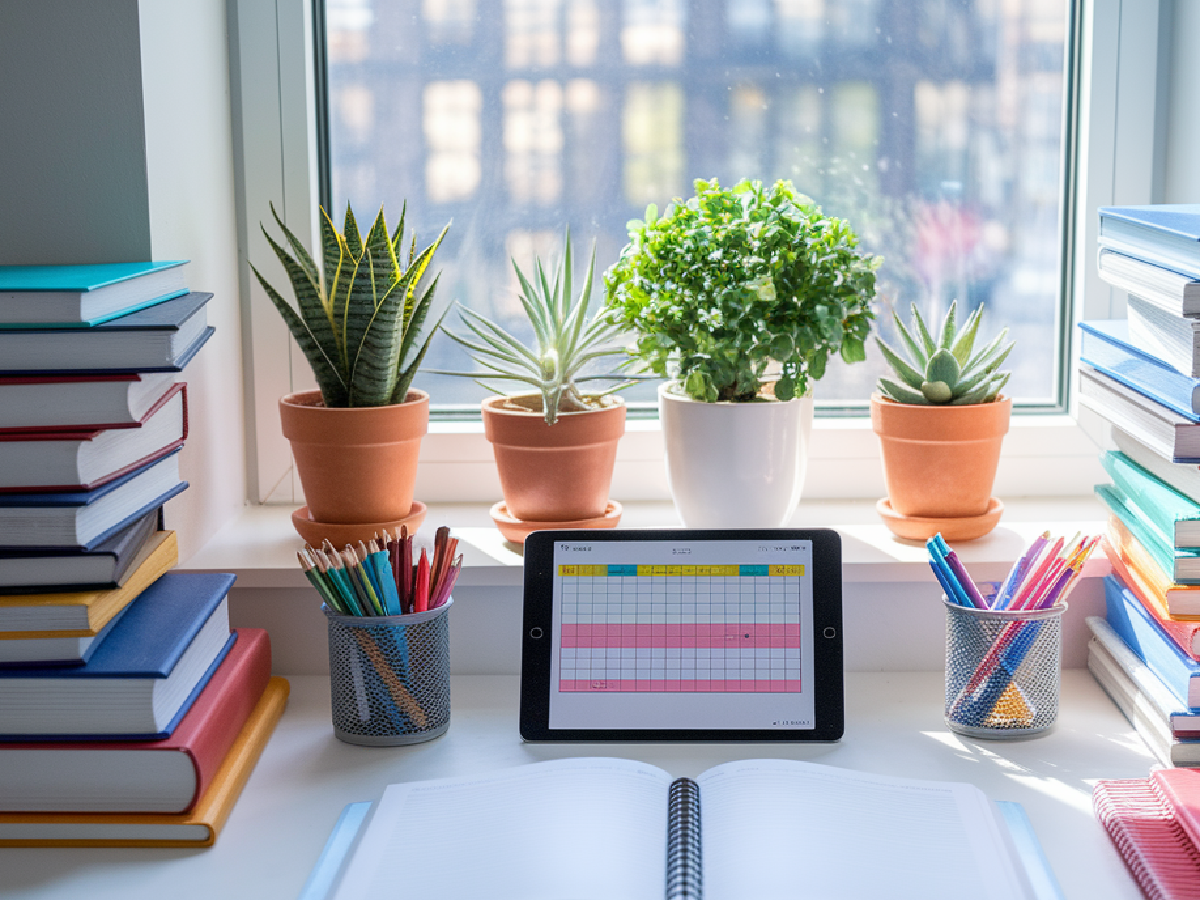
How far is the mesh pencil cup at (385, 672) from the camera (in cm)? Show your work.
Edge pixels: (385, 617), (385, 746)
True size parallel to the image plane ≈ 11.5 cm
Size in the image = 746 − 617 = 129 px
Focal length ≈ 1330 px
Distance = focal length × true size / size in the image = 1330 × 11.5 / 129 = 118.6 cm
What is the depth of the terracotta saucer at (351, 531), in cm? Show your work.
Edge pixels: (292, 522), (425, 515)
True size parallel to the image plane ≈ 13.6 cm
Size in the image = √((425 − 292)² + (522 − 515)²) = 133 px
Distance = focal length × true size / size in the image = 1330 × 13.6 / 133 = 136.0 cm
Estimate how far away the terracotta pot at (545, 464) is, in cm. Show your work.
Edge pixels: (483, 422), (625, 422)
True size parallel to the image plane ≈ 14.9 cm
Size in the image = 625 − 483 = 142 px
Distance = focal length × true size / size in the image = 1330 × 14.9 / 142 = 139.6 cm
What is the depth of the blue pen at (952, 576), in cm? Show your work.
Edge pixels: (932, 537), (967, 607)
True size parallel to the image plane ≈ 7.0 cm
Size in the image = √((967 − 932)² + (607 − 537)²) = 78 px
Distance = focal length × true size / size in the image = 1330 × 7.0 / 78 = 119.4 cm
